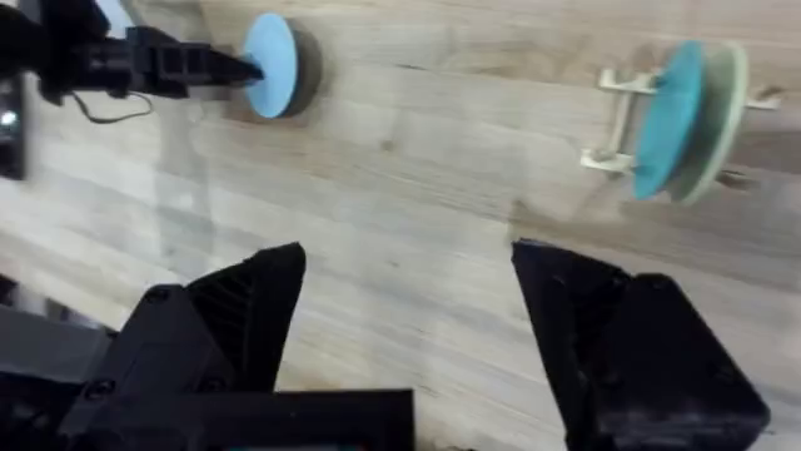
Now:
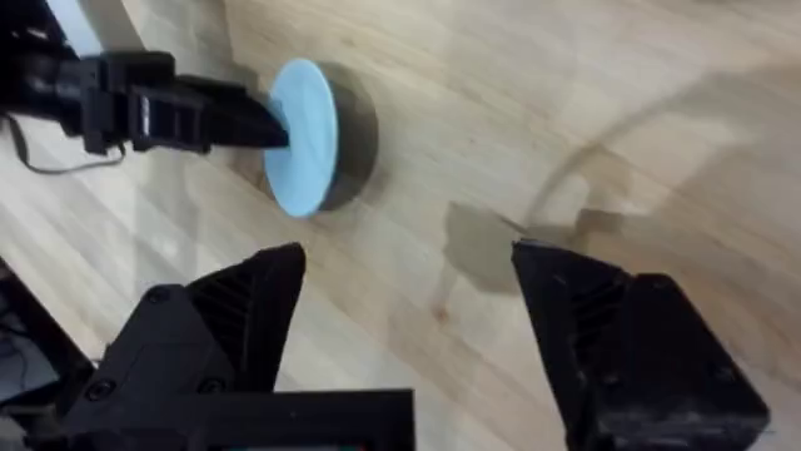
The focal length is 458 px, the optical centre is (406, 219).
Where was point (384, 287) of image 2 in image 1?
[346, 147]
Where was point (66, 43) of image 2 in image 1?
[108, 32]
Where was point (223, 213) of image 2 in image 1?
[224, 152]
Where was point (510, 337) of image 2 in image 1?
[429, 139]
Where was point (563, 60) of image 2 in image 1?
out of view
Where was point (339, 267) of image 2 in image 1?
[314, 149]
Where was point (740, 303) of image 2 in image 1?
[536, 56]
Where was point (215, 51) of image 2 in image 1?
[202, 43]
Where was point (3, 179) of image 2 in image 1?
[28, 217]
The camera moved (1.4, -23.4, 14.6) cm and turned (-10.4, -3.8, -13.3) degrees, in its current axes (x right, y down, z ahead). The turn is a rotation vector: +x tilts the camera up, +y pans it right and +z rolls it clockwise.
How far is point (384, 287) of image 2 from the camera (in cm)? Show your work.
Same point in image 1: (346, 147)
Lens distortion: small
Without the rotation = (346, 147) rotated by (10.4, 3.8, 13.3) degrees = (403, 51)
Disparity in y = 51 - 287 = -236 px
Pixels from centre = 51 - 219 = -168 px
Depth = (focal length · move down - pixels from centre · move ahead) / disparity = (458 · (-23.4) - (-168) · 14.6) / (-236) = (-10717.2 - (-2452.8)) / (-236) = -8264.4 / (-236) = 35.0 cm
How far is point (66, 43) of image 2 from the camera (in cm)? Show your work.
Same point in image 1: (108, 32)
Lens distortion: small
Without the rotation = (108, 32) rotated by (10.4, 3.8, 13.3) degrees = (183, -131)
Disparity in y = -131 - 43 = -174 px
Pixels from centre = -131 - 219 = -350 px
Depth = (focal length · move down - pixels from centre · move ahead) / disparity = (458 · (-23.4) - (-350) · 14.6) / (-174) = (-10717.2 - (-5110)) / (-174) = -5607.2 / (-174) = 32.2 cm
